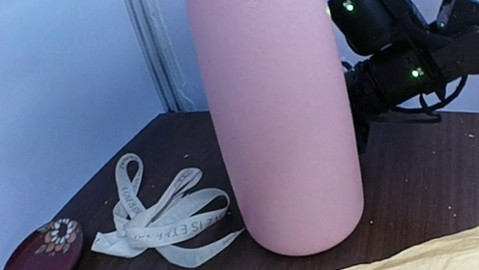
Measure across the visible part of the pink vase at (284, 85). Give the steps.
Physical size: about 9.9 cm
Opposite edges: (209, 103), (342, 73)
Size in the image = sqrt((342 - 209)^2 + (103 - 73)^2) = 136 px
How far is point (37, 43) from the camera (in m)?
0.40
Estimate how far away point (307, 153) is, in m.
0.23
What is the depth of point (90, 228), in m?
0.40
